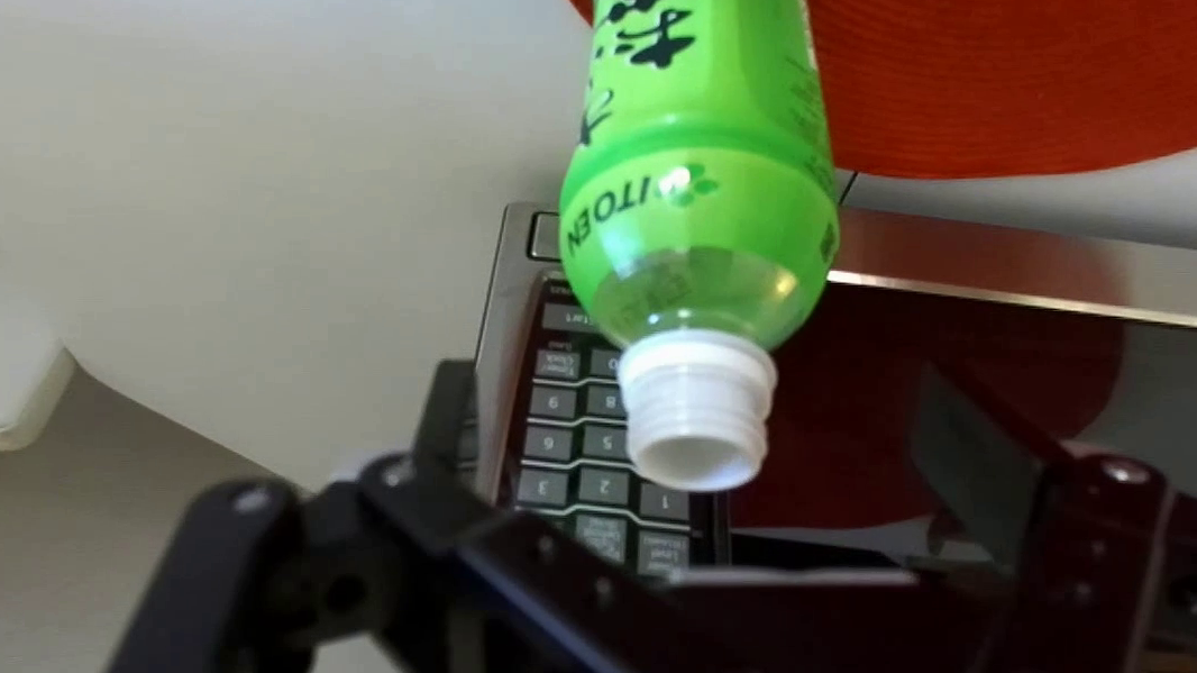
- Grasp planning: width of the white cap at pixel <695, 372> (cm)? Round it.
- 3 centimeters
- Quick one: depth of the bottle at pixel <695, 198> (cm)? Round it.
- 17 centimeters
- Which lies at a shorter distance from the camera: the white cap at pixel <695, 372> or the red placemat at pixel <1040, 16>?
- the white cap
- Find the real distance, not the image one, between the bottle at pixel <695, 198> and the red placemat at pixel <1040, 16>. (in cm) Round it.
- 21 centimeters
